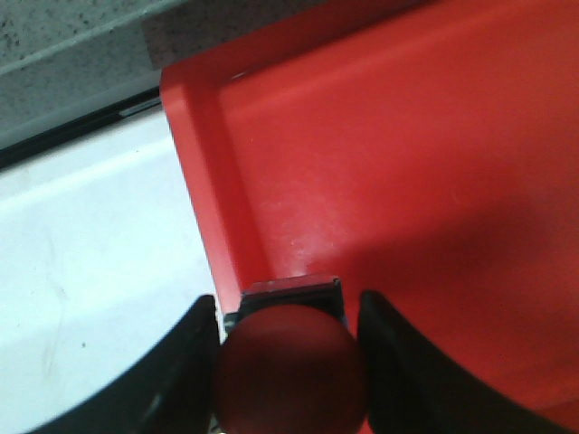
the point at (399, 14) distance from lens - 25.1 centimeters
the point at (328, 369) distance from lens - 9.4 centimeters
the point at (316, 51) distance from lens - 25.7 centimeters
